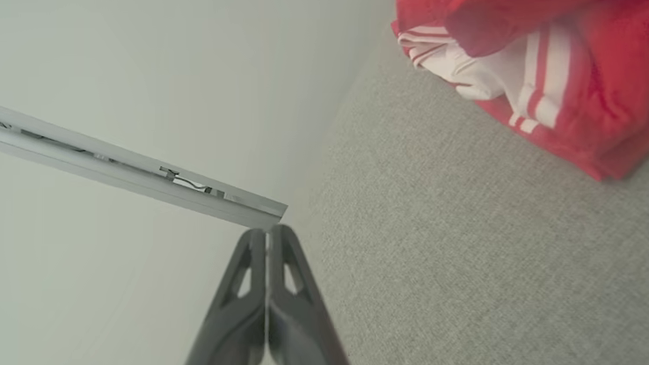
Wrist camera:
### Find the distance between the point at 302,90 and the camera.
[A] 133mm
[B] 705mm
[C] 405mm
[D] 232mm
[B]

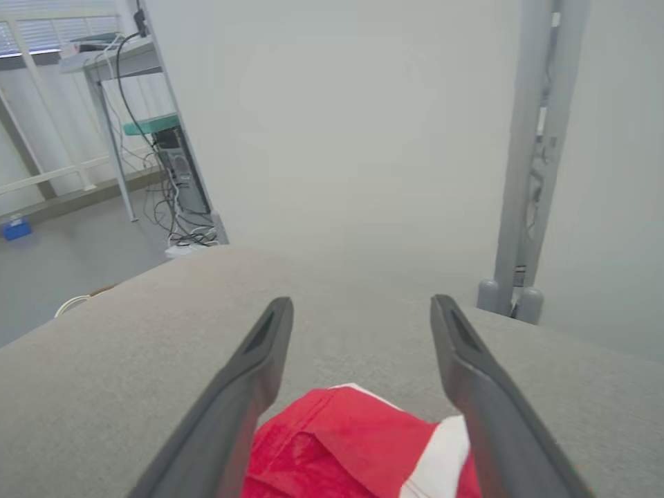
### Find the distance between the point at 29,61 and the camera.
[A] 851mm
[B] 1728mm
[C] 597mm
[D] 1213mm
[B]

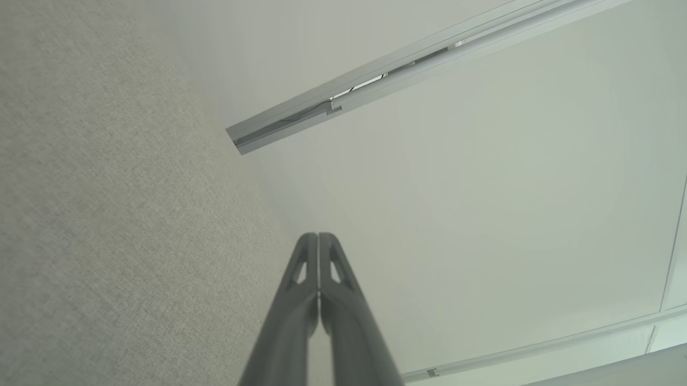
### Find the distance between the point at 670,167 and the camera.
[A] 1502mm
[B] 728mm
[B]

